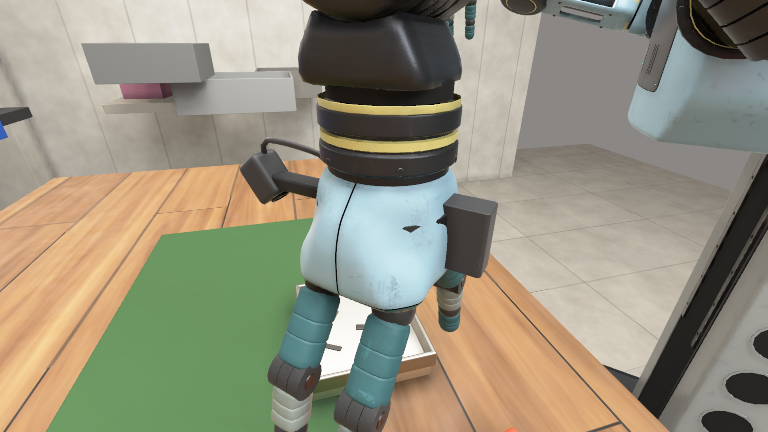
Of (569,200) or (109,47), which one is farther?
(569,200)

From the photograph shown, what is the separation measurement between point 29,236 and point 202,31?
69.28 inches

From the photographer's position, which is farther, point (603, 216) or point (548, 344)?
point (603, 216)

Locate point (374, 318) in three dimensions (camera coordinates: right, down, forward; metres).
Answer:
(-0.004, 0.043, 0.144)

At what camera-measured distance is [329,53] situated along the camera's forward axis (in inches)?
4.49

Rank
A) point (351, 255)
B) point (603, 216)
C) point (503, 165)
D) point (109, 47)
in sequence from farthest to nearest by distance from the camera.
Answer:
1. point (503, 165)
2. point (603, 216)
3. point (109, 47)
4. point (351, 255)

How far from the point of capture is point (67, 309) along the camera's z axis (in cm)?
43.1

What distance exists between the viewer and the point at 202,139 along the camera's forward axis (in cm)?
217.0

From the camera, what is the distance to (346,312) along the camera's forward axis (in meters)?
0.41

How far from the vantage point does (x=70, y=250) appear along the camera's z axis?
1.810 feet

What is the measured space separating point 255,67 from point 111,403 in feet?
6.96

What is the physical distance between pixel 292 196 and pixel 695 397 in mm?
783

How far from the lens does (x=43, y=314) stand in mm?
423

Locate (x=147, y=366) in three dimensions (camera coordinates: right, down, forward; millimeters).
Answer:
(-242, 154, 353)

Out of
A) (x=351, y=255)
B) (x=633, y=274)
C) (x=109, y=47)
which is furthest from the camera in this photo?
(x=633, y=274)

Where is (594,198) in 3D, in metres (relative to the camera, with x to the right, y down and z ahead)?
(1.553, -0.129, 2.551)

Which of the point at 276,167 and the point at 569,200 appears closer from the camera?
the point at 276,167

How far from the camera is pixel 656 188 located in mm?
2737

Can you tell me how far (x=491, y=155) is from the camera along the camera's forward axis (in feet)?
9.15

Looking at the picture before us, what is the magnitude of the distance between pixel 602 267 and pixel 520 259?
40.1cm

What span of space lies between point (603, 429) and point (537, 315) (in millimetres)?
141

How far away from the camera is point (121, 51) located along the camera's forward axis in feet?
3.90

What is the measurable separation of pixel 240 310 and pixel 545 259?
1.74m
